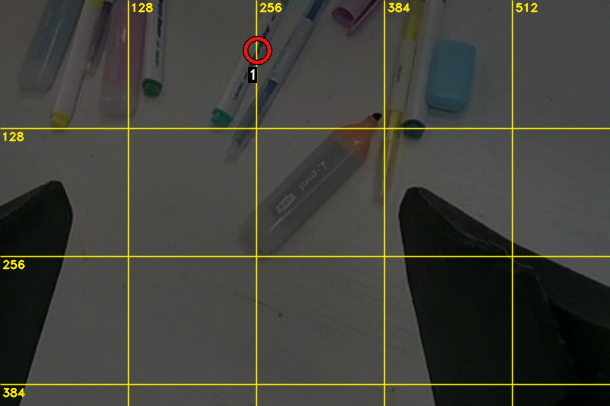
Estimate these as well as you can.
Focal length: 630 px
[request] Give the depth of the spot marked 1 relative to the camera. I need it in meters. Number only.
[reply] 0.396
